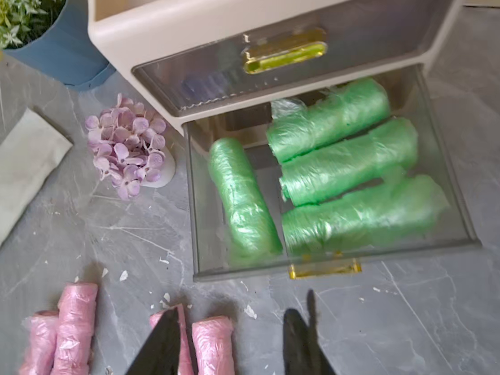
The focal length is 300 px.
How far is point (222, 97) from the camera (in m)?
0.217
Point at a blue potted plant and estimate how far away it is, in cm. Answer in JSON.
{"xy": [24, 1], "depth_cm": 35.6}
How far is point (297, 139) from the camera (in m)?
0.250
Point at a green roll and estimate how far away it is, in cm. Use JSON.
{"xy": [356, 105], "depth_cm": 24.4}
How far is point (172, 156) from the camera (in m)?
0.410
